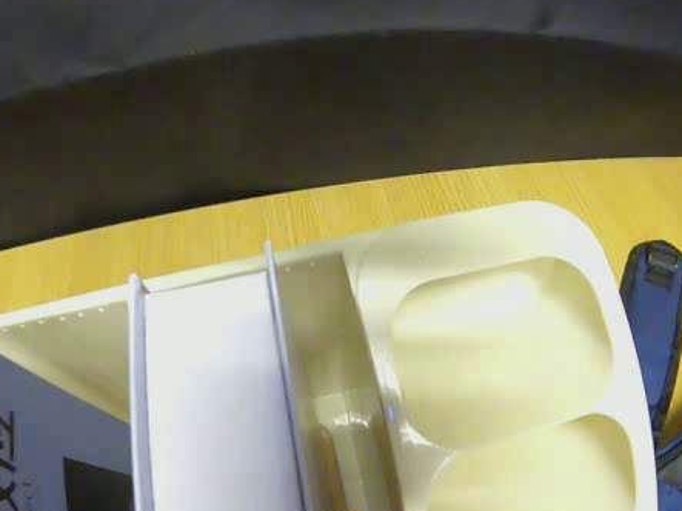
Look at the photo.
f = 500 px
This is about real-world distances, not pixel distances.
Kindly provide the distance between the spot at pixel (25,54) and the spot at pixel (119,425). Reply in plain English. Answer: It comes to 25.9 centimetres.
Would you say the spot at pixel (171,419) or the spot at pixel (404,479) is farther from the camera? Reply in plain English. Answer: The spot at pixel (404,479) is the more distant one.
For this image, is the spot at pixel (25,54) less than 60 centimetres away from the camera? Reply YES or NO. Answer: YES
